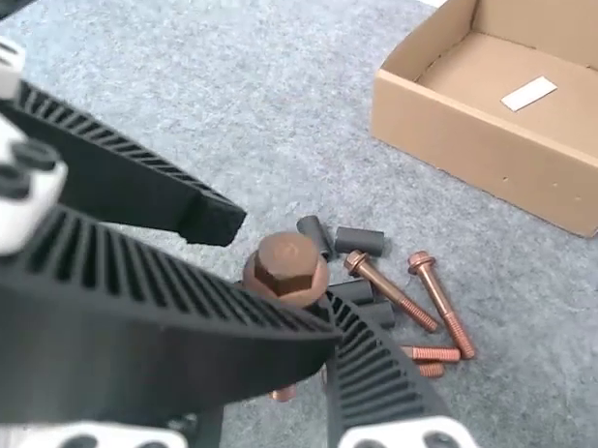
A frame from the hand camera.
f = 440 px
Please compute the straight-line distance between the copper bolt at x=288, y=268 and pixel x=529, y=140. (in millimeters) Leave out the unit.
236
Please compute the straight-line distance between pixel x=438, y=139 and pixel x=321, y=132. (in millimeters) Leave out the unit.
106
Please compute the straight-line distance between pixel x=510, y=24 and pixel x=122, y=100. (in millimeters) Leave out the unit.
385
Please compute the straight-line distance between pixel x=467, y=216 and pixel x=315, y=436. (in millimeters) Leave out the unit.
191
What's the depth to pixel x=321, y=132, in millimeters? Leave out the unit.
391
Need the farther of pixel x=529, y=140 and the copper bolt at x=288, y=268 from the camera.
pixel x=529, y=140
Okay, pixel x=467, y=216 versus pixel x=122, y=100: which one's closer to the camera?
pixel x=467, y=216
